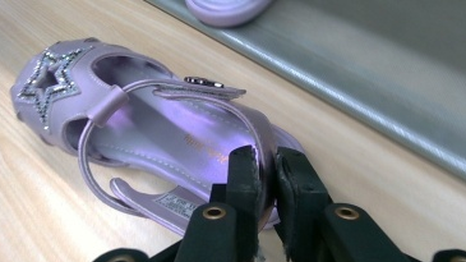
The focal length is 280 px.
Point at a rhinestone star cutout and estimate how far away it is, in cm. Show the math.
Location: (50, 86)
Edge pixels: (37, 112), (73, 50)
Apparent span = √((73 − 37)² + (112 − 50)²) = 72 px
Physical span ≈ 3.2 cm
Distance = focal length × physical span ÷ apparent span = 280 × 3.2 ÷ 72 = 12.4 cm
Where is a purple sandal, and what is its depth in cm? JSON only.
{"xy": [152, 137], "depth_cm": 14.9}
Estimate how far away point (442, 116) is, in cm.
15.6
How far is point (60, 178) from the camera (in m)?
0.171
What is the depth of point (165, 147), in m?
0.147
